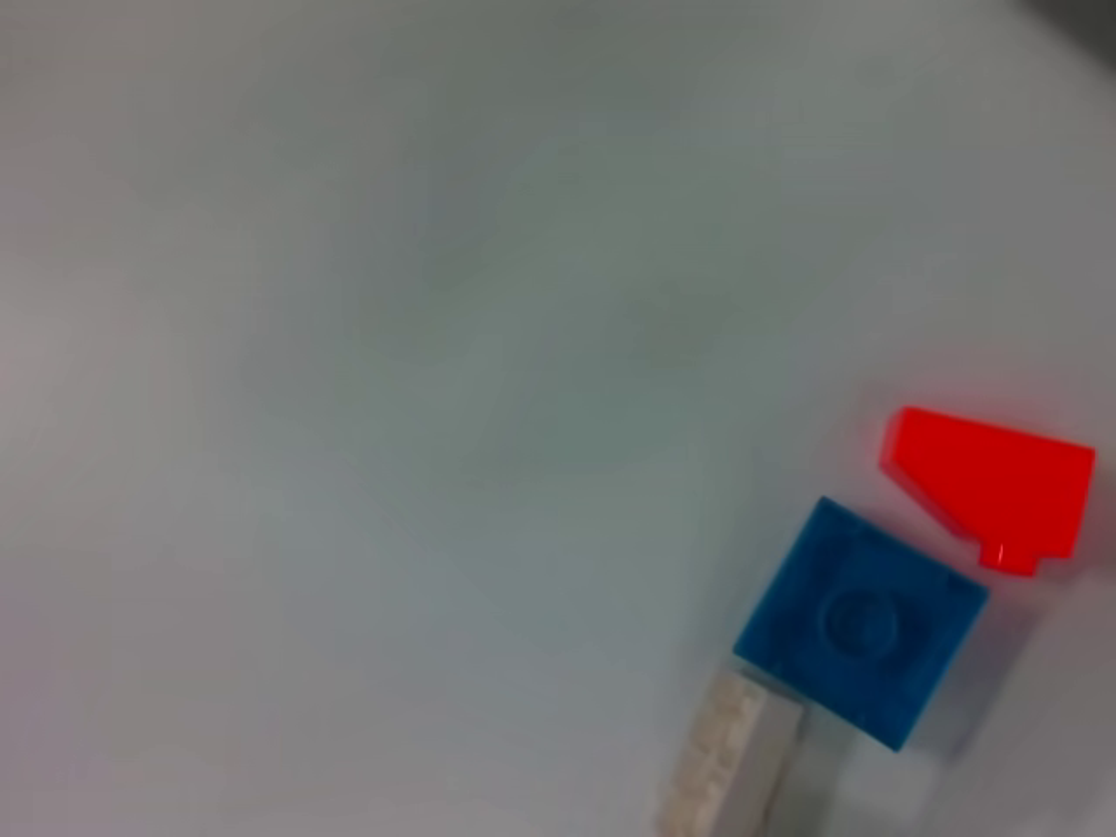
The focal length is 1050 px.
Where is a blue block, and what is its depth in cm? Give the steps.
Pixel: (862, 619)
Edges: (777, 575), (943, 671)
Apparent span = sqrt((943 - 777)**2 + (671 - 575)**2) = 192 px
Real span ~ 3.2 cm
Depth = focal length * real span / apparent span = 1050 * 3.2 / 192 = 17.5 cm
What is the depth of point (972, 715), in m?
0.189
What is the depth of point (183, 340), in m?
0.216
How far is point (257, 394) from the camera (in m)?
0.212
